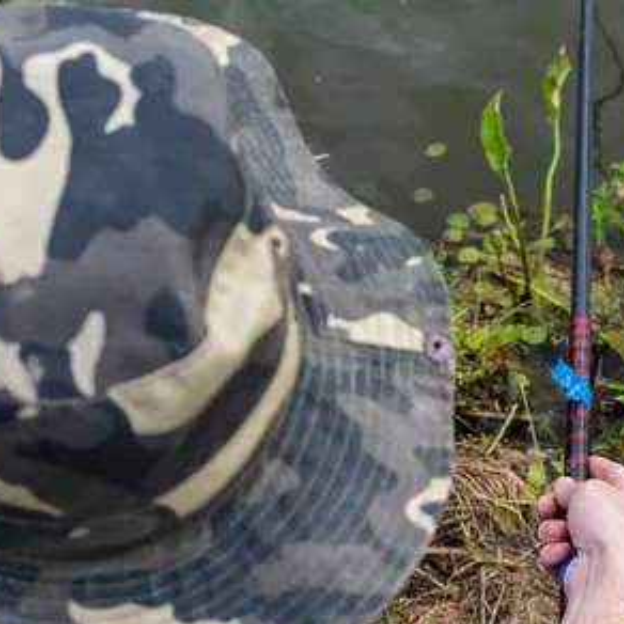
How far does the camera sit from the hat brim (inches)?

Around 36.1 inches

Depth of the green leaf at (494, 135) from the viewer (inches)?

Around 66.4 inches

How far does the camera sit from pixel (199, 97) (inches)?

Around 34.7 inches

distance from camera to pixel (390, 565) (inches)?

Around 37.0 inches

